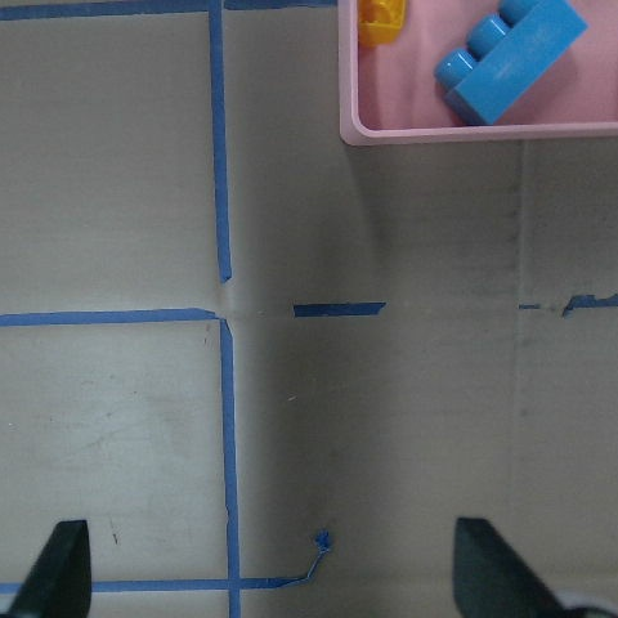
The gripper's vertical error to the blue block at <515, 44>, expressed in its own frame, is 216 mm up.
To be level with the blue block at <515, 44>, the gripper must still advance 290 mm.
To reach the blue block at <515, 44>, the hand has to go right.
